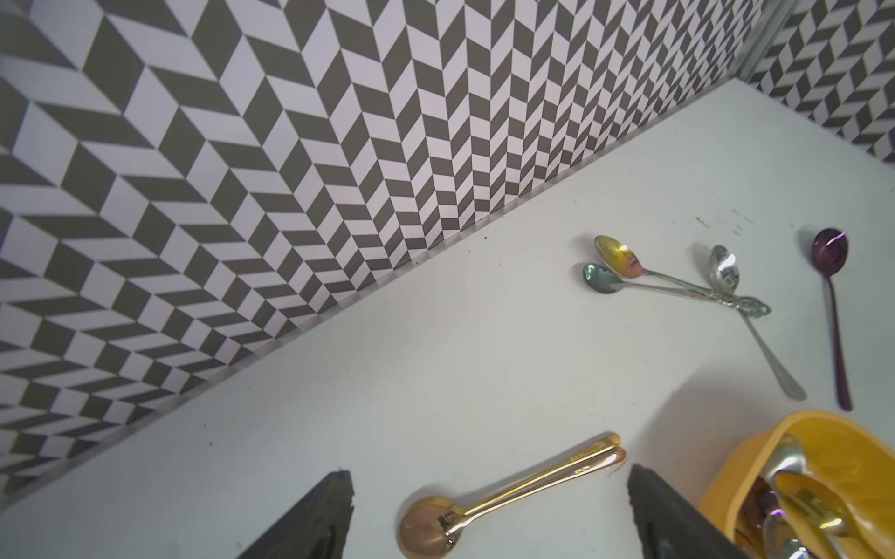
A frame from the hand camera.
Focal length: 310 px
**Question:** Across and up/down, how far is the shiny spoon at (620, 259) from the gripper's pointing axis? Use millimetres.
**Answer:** The gripper should go 176 millimetres right and 41 millimetres down.

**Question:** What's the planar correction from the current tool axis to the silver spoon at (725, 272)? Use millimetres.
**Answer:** It's 302 millimetres right and 55 millimetres down.

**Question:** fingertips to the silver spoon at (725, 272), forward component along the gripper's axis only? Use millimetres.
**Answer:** 276 millimetres ahead.

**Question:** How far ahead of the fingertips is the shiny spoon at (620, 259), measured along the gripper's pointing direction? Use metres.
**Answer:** 0.279 metres.

